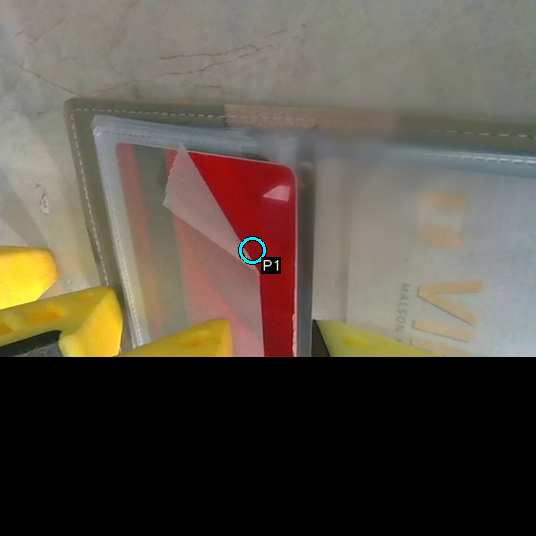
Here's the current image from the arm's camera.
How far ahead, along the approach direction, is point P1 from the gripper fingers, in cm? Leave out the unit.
2.1
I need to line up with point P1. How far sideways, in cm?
left: 0.5
